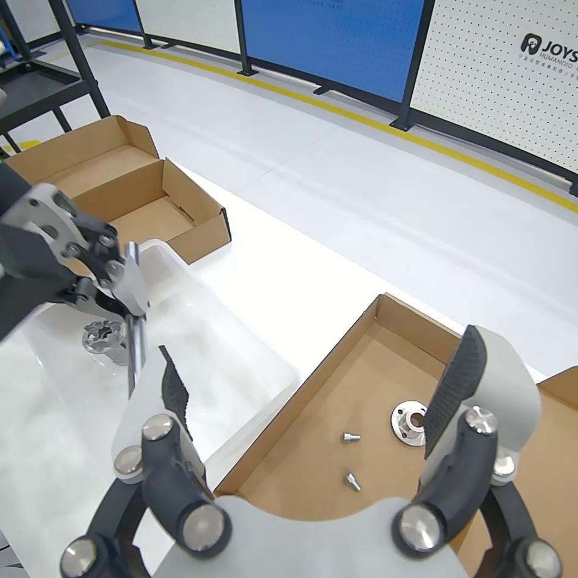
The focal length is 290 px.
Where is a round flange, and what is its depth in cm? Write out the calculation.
Pixel: (408, 420)
Edge pixels: (407, 445), (408, 400)
Apparent size = √((408 − 407)² + (445 − 400)²) = 45 px
Real size ≈ 5.1 cm
Distance from the camera = focal length × real size / apparent size = 290 × 5.1 / 45 = 32.9 cm
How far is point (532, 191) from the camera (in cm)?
133.9
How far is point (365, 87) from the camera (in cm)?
155.6
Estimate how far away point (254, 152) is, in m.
1.424
